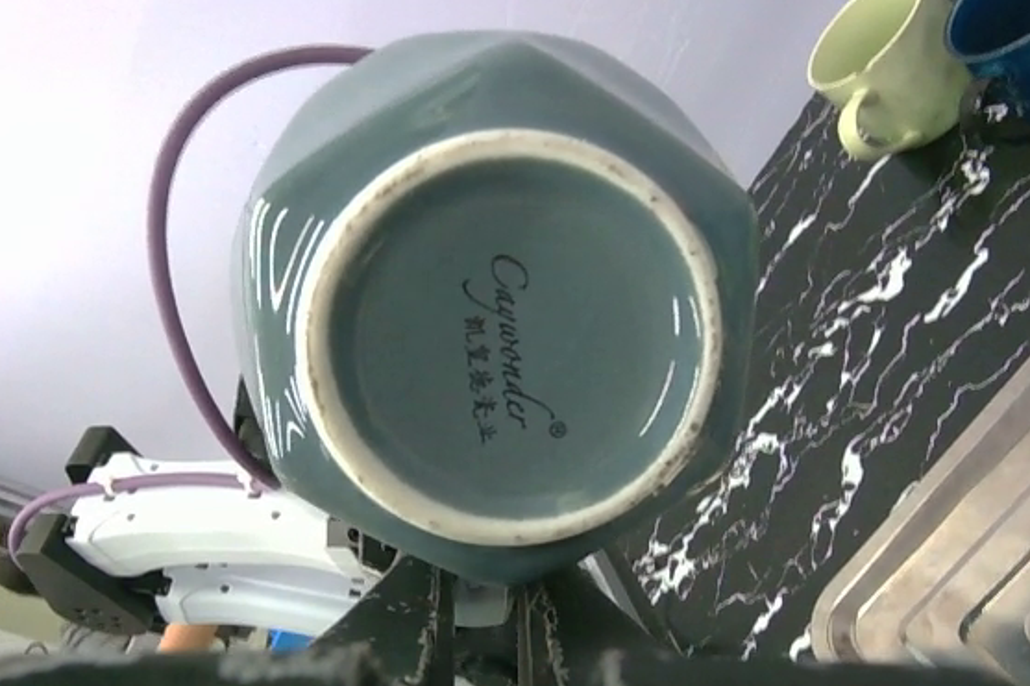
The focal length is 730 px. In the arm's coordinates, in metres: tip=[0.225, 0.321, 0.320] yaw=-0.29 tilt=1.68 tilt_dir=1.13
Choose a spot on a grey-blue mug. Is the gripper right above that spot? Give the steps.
Grey-blue mug: at (496, 269)
Spot straight below the gripper: right of the picture
Gap right in the picture ≈ 0.060 m (measured in the arm's xy plane; from this camera angle, the point appears left of the landing spot)
Gap up in the picture ≈ -0.029 m
Picture right, in the arm's axes = (cos(yaw), sin(yaw)) = (cos(-0.29), sin(-0.29)) = (0.958, -0.286)
Picture up, in the arm's axes = (-sin(yaw), cos(yaw)) = (0.286, 0.958)
Move = gap right * picture right + gap up * picture up = 0.060 * (0.958, -0.286) + (-0.029) * (0.286, 0.958) = (0.049, -0.045) m
Goal = tip + move = (0.225, 0.321) + (0.049, -0.045) = (0.274, 0.276) m
Length of the move = sqrt(0.049^2 + (-0.045)^2) = 0.067 m
Lined up (within 0.02 m)? 0.067 >= 0.02, so no
